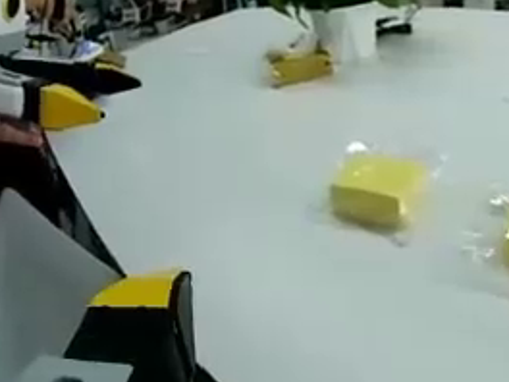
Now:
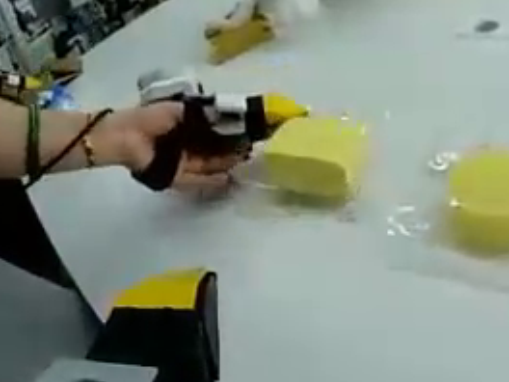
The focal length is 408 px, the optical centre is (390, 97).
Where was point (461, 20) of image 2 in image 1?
out of view
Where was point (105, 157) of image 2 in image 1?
moved
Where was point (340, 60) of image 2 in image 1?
[396, 105]
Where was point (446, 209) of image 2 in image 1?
[496, 244]
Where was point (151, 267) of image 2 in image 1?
[200, 261]
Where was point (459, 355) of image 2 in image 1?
[506, 363]
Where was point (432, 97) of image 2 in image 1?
[484, 149]
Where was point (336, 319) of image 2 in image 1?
[394, 326]
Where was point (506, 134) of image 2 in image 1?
out of view
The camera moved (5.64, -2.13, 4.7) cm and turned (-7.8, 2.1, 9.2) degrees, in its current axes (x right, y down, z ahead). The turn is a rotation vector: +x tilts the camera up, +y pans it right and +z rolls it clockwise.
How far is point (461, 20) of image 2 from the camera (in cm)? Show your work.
Same point in image 1: out of view, so can't triangulate
Depth by eye ≈ 63.9 cm
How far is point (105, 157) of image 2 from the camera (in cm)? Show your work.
Same point in image 1: it moved, so can't triangulate
Depth by eye ≈ 30.9 cm
